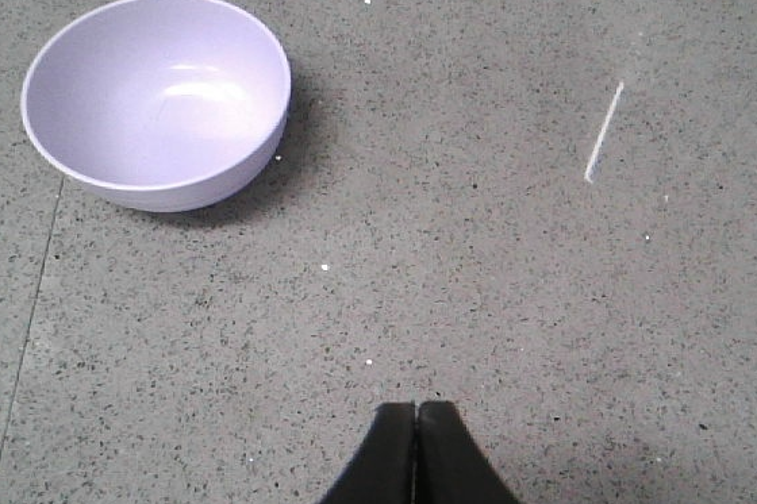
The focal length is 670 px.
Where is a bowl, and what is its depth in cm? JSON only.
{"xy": [156, 99], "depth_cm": 39.5}
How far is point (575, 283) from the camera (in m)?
0.37
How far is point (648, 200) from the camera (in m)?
0.40
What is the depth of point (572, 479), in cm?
32.3
